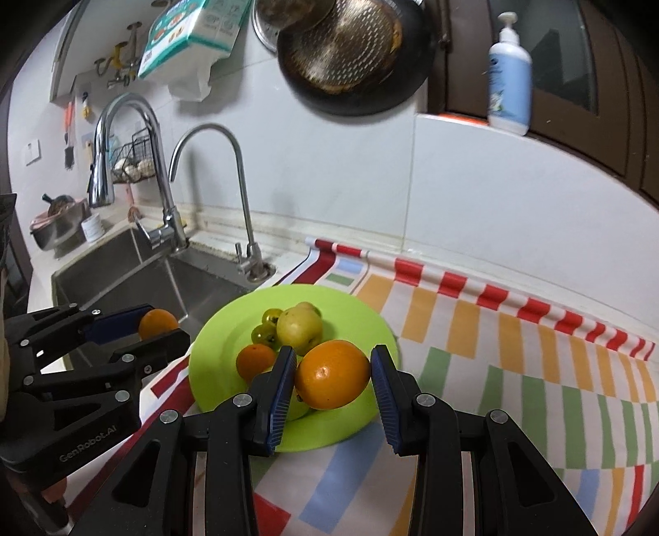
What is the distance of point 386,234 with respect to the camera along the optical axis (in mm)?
380

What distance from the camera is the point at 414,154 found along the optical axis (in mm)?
294

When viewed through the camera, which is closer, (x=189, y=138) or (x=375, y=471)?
(x=375, y=471)

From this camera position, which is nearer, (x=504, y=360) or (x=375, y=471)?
(x=375, y=471)

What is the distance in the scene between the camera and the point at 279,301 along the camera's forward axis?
324 millimetres

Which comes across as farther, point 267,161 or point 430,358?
point 267,161

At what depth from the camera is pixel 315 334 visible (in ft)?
0.820

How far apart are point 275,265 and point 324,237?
0.097 m

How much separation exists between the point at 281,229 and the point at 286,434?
36.5cm

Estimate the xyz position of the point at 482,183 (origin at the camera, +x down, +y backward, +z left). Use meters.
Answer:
(-0.130, -0.269, -0.193)

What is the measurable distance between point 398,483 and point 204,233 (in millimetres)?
621

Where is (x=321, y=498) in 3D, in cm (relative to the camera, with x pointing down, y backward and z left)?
(16.8, -14.6, 0.9)

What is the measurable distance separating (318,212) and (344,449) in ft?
1.156

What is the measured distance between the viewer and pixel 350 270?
1.349 ft

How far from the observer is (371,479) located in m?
0.159

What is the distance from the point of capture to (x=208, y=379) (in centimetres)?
21.8

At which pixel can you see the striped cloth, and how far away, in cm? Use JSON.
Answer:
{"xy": [515, 358], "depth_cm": 24.9}

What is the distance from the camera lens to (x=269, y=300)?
0.323 m
